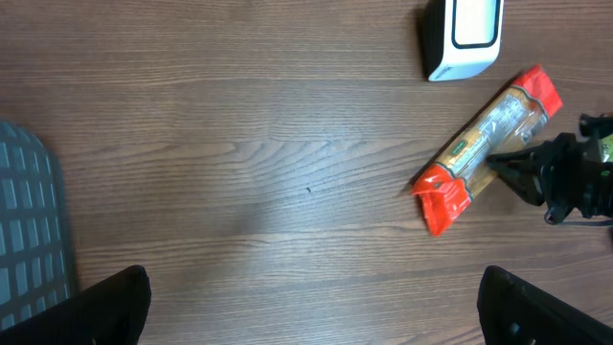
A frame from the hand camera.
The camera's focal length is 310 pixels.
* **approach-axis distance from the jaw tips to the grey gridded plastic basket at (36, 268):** 14.4 cm
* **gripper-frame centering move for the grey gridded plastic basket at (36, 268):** left by 24.9 cm / down by 13.1 cm
